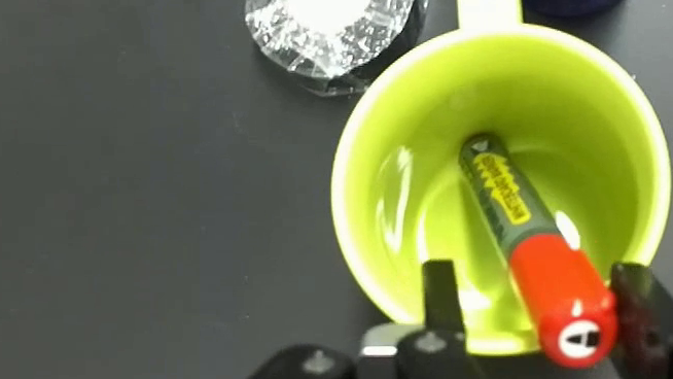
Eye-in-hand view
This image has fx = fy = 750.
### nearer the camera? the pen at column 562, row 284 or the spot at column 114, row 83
the pen at column 562, row 284

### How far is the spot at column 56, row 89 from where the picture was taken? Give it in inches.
14.2 in

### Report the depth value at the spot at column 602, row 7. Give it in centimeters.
28.7 cm

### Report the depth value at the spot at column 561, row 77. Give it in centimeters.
20.9 cm

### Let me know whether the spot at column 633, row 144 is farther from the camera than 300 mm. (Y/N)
N

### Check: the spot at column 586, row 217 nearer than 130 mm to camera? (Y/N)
N

